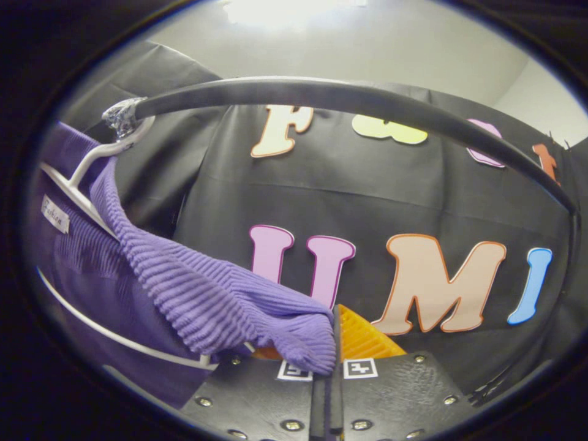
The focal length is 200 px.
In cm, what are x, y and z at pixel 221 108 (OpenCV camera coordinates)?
(-38.2, -60.9, 75.7)

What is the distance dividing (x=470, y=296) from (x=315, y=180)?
0.54 m

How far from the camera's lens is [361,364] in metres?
0.06

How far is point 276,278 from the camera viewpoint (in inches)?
19.59

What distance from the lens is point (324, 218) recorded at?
478 millimetres

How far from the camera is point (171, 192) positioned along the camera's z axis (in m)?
0.57

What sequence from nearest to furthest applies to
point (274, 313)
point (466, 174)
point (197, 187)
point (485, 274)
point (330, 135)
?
1. point (274, 313)
2. point (485, 274)
3. point (466, 174)
4. point (330, 135)
5. point (197, 187)

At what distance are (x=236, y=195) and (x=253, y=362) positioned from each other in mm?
591

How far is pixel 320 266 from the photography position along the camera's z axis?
0.45 meters

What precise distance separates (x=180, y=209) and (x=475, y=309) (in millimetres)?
995

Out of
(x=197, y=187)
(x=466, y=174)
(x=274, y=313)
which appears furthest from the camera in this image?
(x=197, y=187)

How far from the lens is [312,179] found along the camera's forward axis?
52.5 cm

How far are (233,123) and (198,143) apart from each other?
0.19 meters

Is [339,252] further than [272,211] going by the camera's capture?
No

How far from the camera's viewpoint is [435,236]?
35.7cm

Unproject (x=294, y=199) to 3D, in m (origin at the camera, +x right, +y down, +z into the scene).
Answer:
(0.002, -0.065, 0.526)

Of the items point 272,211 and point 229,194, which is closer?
point 272,211

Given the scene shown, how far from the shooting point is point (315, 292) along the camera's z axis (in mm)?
449

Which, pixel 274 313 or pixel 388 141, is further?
pixel 388 141

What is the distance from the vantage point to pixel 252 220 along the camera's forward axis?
0.56 m

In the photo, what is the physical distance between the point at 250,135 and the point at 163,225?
49.4cm

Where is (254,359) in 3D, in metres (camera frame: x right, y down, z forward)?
(-0.023, 0.073, 0.069)

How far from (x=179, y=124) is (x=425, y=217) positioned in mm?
906
